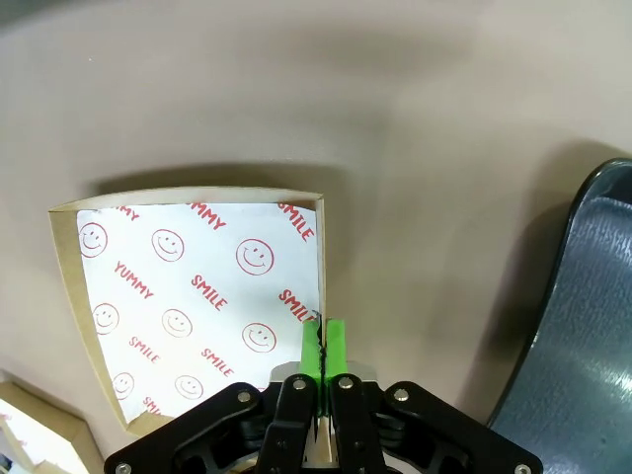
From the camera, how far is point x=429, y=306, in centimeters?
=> Approximately 16.1 centimeters.
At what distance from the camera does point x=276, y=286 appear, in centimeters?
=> Approximately 15.2 centimeters.
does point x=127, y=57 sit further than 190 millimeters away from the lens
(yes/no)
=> No.
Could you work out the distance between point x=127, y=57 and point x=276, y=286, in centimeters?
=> Approximately 12.5 centimeters.
